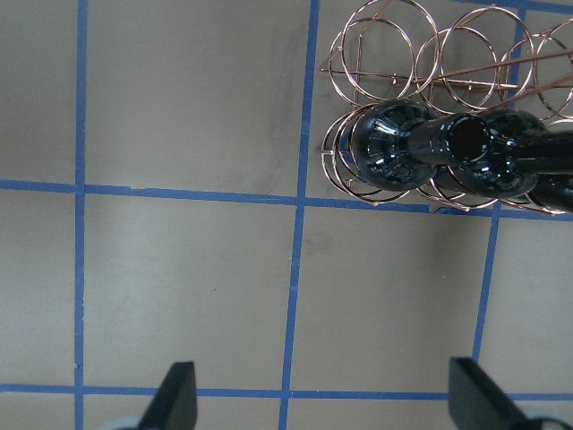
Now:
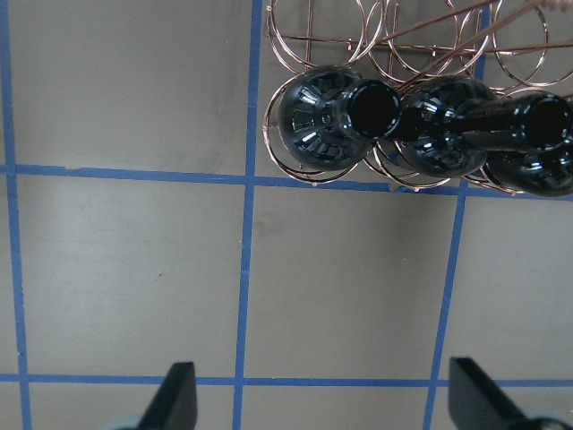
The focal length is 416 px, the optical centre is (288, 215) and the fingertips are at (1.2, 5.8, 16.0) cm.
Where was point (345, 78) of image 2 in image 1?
[412, 110]
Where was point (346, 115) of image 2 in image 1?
[445, 142]
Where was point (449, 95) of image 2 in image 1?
[504, 126]
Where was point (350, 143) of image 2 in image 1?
[421, 167]
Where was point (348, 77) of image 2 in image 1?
[415, 109]
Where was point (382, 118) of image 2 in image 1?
[476, 145]
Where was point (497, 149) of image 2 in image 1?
[557, 172]
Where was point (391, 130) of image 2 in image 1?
[483, 155]
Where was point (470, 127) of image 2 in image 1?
[533, 154]
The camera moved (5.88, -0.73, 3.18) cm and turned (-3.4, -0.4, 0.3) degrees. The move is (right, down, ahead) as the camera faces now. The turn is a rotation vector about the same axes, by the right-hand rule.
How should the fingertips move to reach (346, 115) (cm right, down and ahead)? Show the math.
Match in image 1: (445, 142)
Lens distortion: small
Without the rotation = (445, 142) rotated by (3.4, 0.4, -0.3) degrees = (450, 115)
Parallax in x = 450 - 346 = 104 px
Pixels from centre = 450 - 288 = 162 px
Depth = (focal length * move right - pixels from centre * move ahead) / parallax = (416 * 5.88 - 162 * 3.18) / 104 = (2446.08 - 515.16) / 104 = 1930.92 / 104 = 18.6 cm
Right of the camera = (x - centre x) * depth / focal length = (346 - 288) * 18.6 / 416 = 2.6 cm
Down from the camera = (y - centre y) * depth / focal length = (115 - 215) * 18.6 / 416 = -4.5 cm
Offset = (right, down, depth) - fingertips = (2.6, -4.5, 18.6) - (1.2, 5.8, 16.0) = (1.4, -10.3, 2.6) cm
Is that point where the fingertips would close? no
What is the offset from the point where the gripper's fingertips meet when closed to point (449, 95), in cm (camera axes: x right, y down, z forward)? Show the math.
Match in image 1: (504, 126)
Lens distortion: small
Without the rotation = (504, 126) rotated by (3.4, 0.4, -0.3) degrees = (510, 98)
Parallax in x = 510 - 449 = 61 px
Pixels from centre = 510 - 288 = 222 px
Depth = (focal length * move right - pixels from centre * move ahead) / parallax = (416 * 5.88 - 222 * 3.18) / 61 = (2446.08 - 705.96) / 61 = 1740.12 / 61 = 28.5 cm
Right of the camera = (x - centre x) * depth / focal length = (449 - 288) * 28.5 / 416 = 11.0 cm
Down from the camera = (y - centre y) * depth / focal length = (95 - 215) * 28.5 / 416 = -8.2 cm
Offset = (right, down, depth) - fingertips = (11.0, -8.2, 28.5) - (1.2, 5.8, 16.0) = (9.8, -14.0, 12.5) cm
Is that point where the fingertips would close? no
